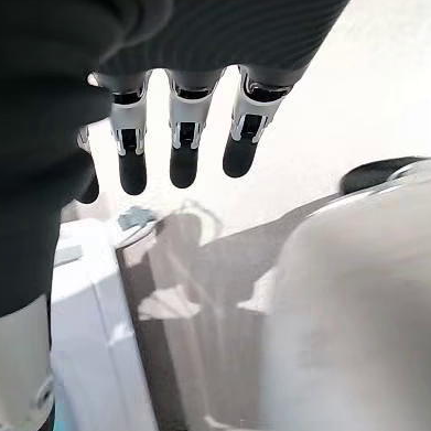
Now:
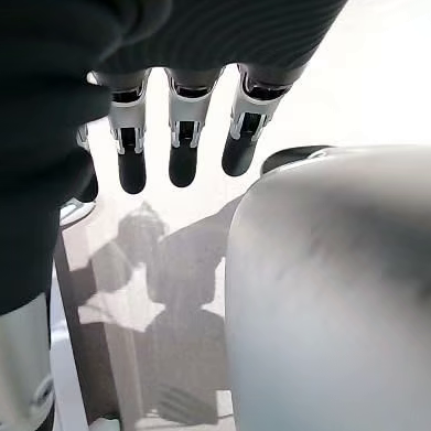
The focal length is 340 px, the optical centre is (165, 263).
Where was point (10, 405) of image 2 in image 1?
on the gripper
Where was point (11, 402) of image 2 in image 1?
on the gripper
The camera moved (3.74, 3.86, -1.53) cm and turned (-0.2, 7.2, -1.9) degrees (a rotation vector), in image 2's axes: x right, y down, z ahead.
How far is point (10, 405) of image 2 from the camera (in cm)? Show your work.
In image 1: it moves with the camera, so can't triangulate
Estimated depth ~ 7.2 cm
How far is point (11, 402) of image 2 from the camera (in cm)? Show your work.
In image 1: it moves with the camera, so can't triangulate
Estimated depth ~ 7.1 cm
